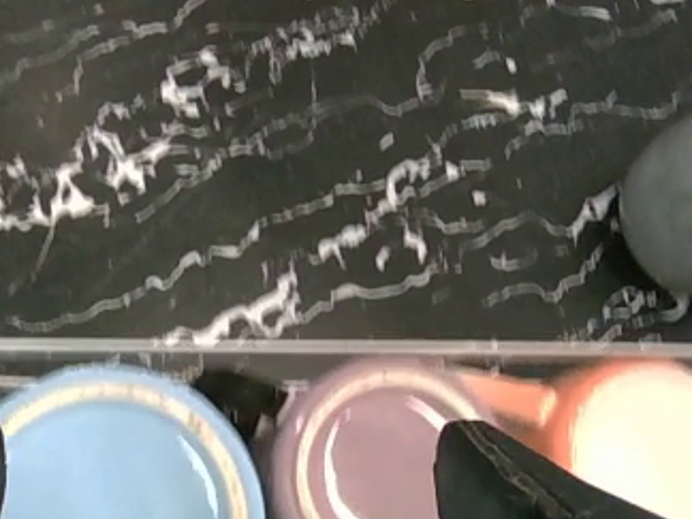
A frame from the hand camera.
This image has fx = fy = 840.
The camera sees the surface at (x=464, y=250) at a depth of 18.1 inches.
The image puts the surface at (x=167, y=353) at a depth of 15.7 inches.
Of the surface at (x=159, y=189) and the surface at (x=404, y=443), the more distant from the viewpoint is the surface at (x=159, y=189).
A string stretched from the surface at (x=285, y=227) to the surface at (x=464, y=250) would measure 3.8 inches.
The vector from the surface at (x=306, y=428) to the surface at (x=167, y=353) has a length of 5.8 inches.
